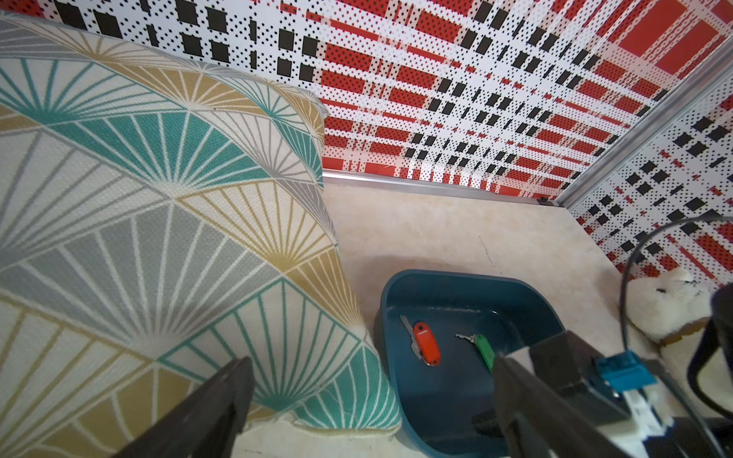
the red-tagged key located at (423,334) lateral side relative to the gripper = right
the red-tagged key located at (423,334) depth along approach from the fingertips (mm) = 168
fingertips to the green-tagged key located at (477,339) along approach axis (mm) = 181
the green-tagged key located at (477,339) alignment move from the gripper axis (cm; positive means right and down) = [+14.3, +19.4]
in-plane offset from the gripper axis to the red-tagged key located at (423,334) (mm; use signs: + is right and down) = [+67, +171]
